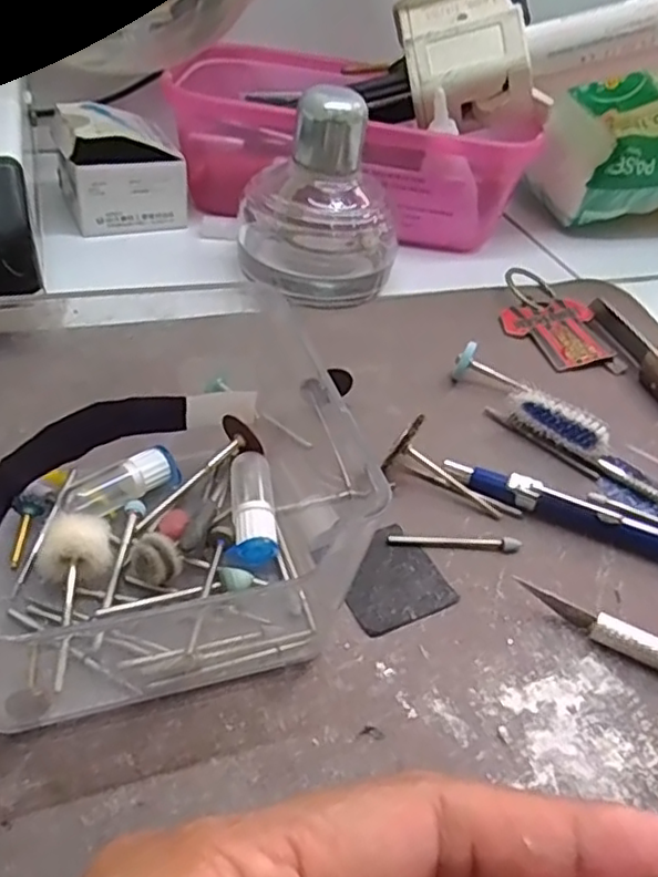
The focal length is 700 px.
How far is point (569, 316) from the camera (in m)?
0.326
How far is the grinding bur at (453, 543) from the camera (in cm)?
22.1
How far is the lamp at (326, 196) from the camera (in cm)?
32.2
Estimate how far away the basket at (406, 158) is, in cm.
38.8
